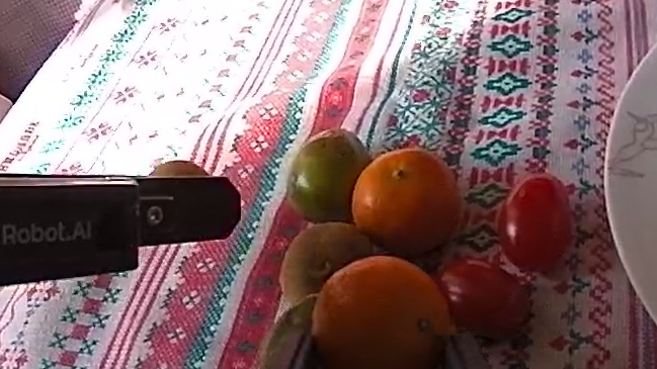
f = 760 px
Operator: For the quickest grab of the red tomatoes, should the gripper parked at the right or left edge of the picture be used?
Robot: right
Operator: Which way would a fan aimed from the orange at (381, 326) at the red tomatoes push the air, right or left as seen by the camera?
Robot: right
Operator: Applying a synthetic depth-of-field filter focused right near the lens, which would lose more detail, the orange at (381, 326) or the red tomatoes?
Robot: the red tomatoes
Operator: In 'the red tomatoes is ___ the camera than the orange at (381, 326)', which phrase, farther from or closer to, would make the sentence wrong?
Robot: closer to
